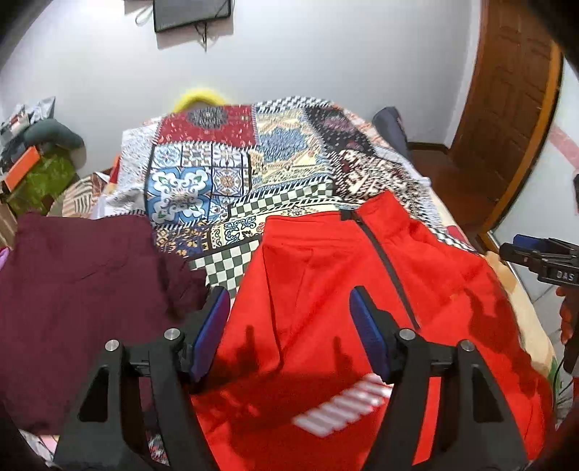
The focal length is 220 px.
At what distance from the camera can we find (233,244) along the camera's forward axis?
1.007 feet

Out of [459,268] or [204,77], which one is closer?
[459,268]

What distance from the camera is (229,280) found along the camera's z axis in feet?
0.965

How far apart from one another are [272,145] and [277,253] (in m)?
0.339

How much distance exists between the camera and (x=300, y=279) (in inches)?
9.46

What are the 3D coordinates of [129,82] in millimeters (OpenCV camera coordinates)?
(-887, -836, 764)

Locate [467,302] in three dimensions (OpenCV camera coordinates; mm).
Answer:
(260, 101, 237)

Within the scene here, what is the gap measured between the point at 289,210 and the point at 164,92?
1169 mm

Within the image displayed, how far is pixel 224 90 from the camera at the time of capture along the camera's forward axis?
1016mm

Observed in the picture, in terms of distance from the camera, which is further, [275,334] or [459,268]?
[459,268]

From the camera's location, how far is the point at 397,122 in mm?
1216

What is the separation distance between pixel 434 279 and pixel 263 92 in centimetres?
125.1

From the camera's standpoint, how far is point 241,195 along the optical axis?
44.5 centimetres

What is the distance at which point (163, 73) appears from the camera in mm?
816

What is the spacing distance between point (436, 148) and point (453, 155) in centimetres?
18.7

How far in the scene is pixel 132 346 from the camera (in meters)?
0.063

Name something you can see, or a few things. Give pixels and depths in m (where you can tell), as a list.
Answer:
- red zip jacket (326,289): 0.235 m
- patchwork bedspread (231,173): 0.445 m
- maroon garment (79,289)
- wooden door (506,109)

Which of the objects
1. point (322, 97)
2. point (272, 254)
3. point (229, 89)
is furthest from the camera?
point (322, 97)
